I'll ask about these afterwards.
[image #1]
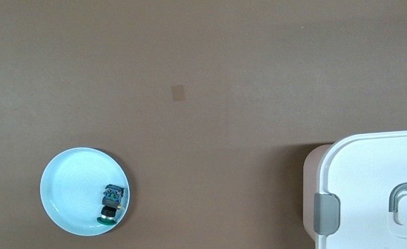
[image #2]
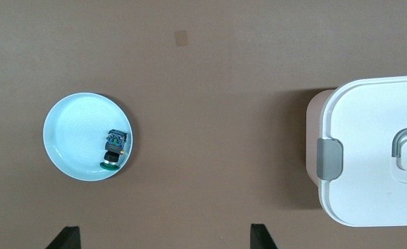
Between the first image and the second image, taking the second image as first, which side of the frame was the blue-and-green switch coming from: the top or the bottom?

the top

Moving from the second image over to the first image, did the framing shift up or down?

up

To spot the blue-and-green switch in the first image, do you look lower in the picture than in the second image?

yes

